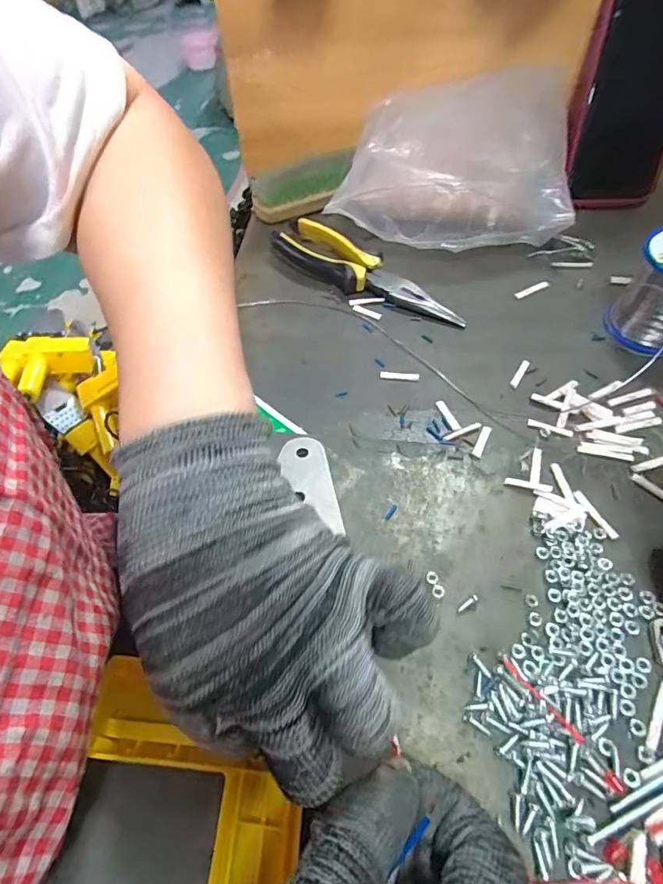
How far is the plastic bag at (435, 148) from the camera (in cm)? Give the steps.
Edges: (323, 210), (574, 210)
Real size parallel to the image plane ≈ 22.9 cm
Apparent size = 574 − 323 = 251 px
Focal length ≈ 460 px
Depth = focal length × real size ÷ apparent size = 460 × 22.9 ÷ 251 = 42.0 cm
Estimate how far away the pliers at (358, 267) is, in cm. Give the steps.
Edges: (290, 229), (461, 329)
Real size parallel to the image plane ≈ 17.3 cm
Apparent size = √((461 − 290)² + (329 − 229)²) = 198 px
Depth = focal length × real size ÷ apparent size = 460 × 17.3 ÷ 198 = 40.2 cm
